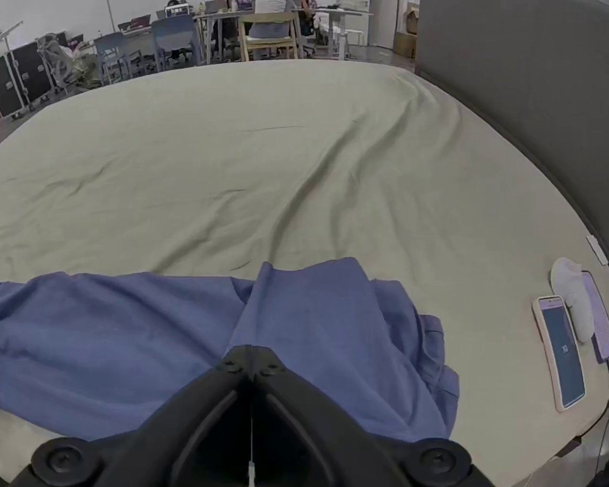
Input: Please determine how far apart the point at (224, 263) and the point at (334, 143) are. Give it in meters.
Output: 0.330 meters
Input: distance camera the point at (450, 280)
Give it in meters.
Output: 0.308 meters
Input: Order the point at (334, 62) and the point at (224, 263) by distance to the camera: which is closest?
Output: The point at (224, 263)
